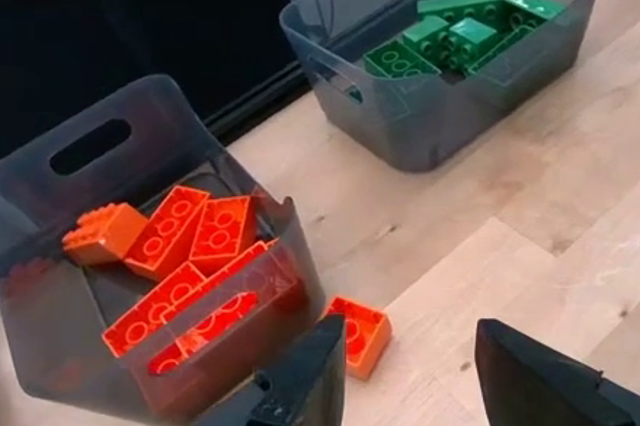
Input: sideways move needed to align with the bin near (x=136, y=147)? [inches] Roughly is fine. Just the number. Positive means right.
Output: -7
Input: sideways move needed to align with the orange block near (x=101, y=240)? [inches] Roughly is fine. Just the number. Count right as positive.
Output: -7
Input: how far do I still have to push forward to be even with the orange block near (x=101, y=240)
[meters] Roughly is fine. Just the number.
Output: 0.18
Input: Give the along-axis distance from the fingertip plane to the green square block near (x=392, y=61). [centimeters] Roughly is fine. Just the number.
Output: 28
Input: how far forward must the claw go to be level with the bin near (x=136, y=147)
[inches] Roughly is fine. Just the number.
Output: 10
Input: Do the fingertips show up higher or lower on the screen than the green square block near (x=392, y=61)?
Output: Lower.
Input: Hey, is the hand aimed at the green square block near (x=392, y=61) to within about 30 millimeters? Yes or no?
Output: No.
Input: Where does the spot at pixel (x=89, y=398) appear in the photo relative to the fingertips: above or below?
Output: Below.
